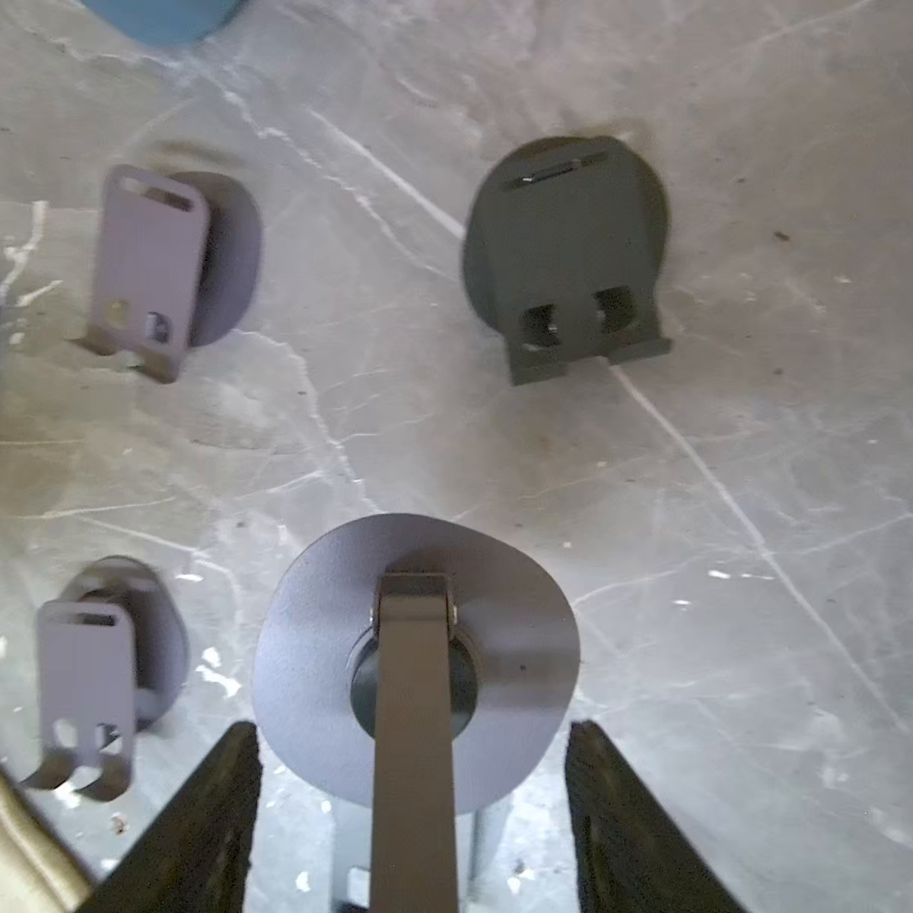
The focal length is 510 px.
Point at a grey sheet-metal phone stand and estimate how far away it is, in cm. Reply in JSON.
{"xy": [112, 632], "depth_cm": 25.0}
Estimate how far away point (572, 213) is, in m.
0.205
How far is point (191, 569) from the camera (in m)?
0.263
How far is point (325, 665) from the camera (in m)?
0.139
